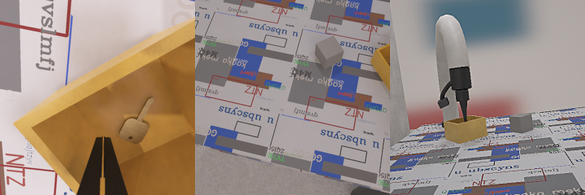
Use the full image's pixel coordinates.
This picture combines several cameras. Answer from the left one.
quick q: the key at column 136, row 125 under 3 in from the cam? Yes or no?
No.
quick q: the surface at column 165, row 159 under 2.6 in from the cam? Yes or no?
No.
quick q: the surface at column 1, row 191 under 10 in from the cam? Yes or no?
Yes.
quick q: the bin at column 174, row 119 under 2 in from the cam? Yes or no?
No.
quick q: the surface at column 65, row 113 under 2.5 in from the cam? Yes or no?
No.
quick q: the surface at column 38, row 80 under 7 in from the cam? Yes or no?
Yes.
